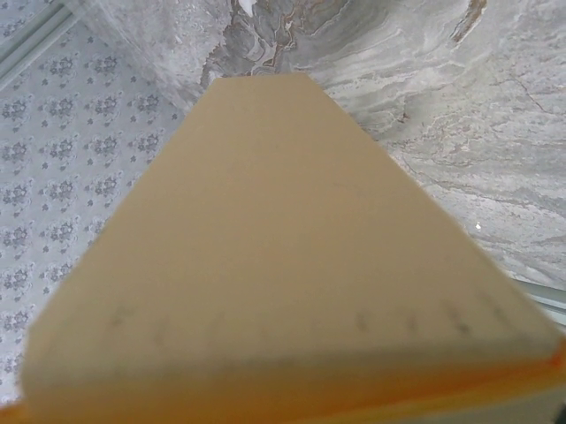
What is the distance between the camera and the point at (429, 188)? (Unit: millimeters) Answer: Close to 254 mm.
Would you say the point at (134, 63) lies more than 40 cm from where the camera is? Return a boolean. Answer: true
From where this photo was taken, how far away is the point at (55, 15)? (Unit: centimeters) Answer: It's roughly 69.0 cm from the lens.
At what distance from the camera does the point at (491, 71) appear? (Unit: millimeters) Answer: Depth: 141 mm.
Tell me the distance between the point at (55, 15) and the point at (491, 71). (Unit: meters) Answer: Roughly 0.846 m.
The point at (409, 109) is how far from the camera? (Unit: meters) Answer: About 0.198 m from the camera.
